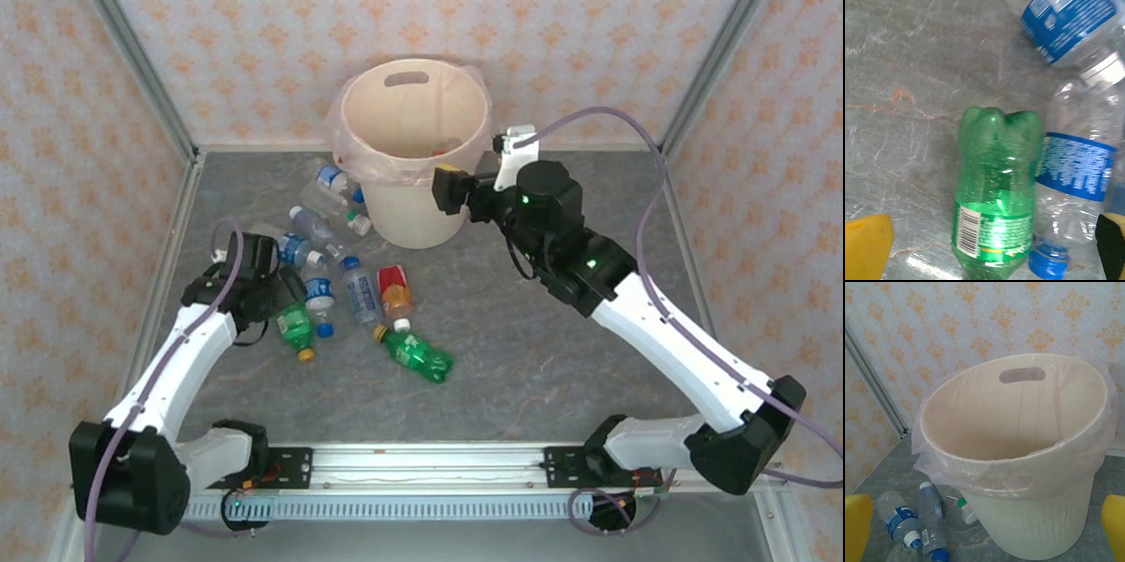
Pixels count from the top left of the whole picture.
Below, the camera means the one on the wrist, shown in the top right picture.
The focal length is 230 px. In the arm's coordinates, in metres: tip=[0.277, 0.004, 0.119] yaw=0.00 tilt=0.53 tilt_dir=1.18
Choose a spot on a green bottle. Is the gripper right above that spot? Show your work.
Green bottle: pixel (994, 193)
Spot straight below the gripper: (973, 197)
Gap right in the picture ≈ 0.013 m
Gap up in the picture ≈ 0.002 m
Picture right, in the arm's axes = (cos(yaw), sin(yaw)) = (cos(0.00), sin(0.00)) = (1.000, 0.000)
Picture up, in the arm's axes = (-sin(yaw), cos(yaw)) = (0.000, 1.000)
Move = gap right · picture right + gap up · picture up = 0.013 · (1.000, 0.000) + 0.002 · (0.000, 1.000) = (0.013, 0.002) m
Target = tip + move = (0.277, 0.004) + (0.013, 0.002) = (0.290, 0.006) m
Length of the move = √(0.013² + 0.002²) = 0.013 m
Lined up (within 0.02 m)? 0.013 < 0.02, so yes
